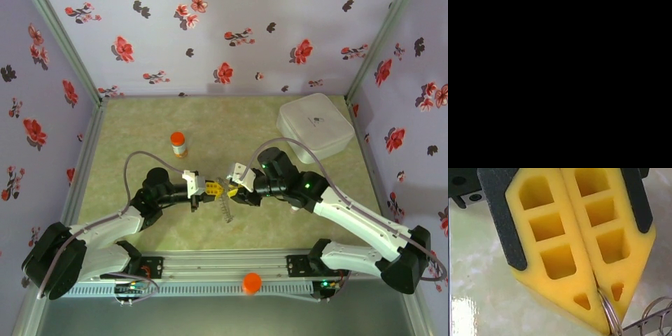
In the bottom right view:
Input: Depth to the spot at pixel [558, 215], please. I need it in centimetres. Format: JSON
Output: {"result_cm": 10.6}
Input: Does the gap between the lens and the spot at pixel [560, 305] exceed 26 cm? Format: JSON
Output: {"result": false}
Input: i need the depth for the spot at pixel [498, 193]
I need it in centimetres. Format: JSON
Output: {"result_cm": 10.8}
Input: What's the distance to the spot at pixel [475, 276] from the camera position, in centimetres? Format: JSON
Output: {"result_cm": 35.2}
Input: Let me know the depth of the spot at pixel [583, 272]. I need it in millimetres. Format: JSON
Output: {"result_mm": 105}
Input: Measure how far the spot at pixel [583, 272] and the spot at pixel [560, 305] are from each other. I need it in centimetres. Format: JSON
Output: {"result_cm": 1.3}
